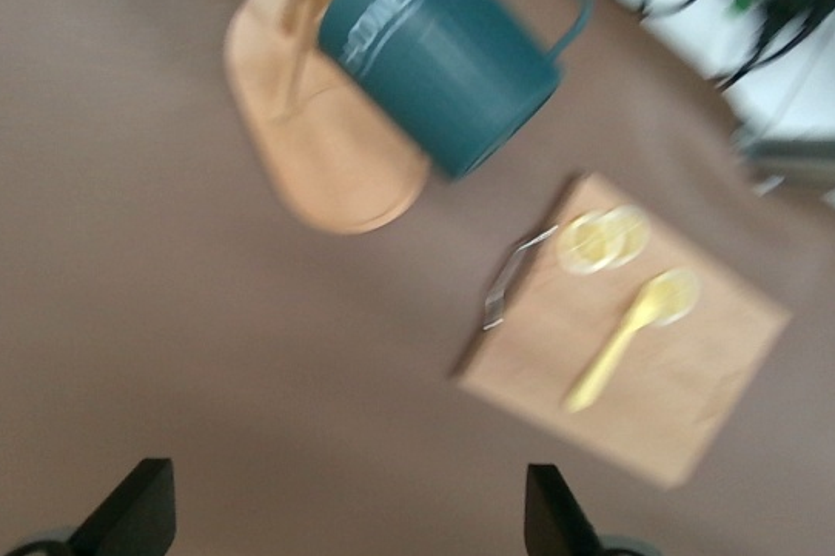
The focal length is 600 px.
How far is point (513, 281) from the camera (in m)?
0.60
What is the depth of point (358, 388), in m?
0.58
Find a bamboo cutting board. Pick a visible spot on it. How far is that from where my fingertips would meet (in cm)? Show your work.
Where the fingertips would meet: at (350, 497), depth ≈ 16.4 cm
Bamboo cutting board: at (683, 373), depth ≈ 66.7 cm
Forward = object depth - fingertip depth = 66.7 - 16.4 = 50.3 cm
Right of the fingertips ≈ 34.1 cm
Down from the fingertips ≈ 5.2 cm
Total distance = √(forward² + right² + down²) = √(50.3² + 34.1² + 5.2²) = 61.0 cm
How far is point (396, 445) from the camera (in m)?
0.61
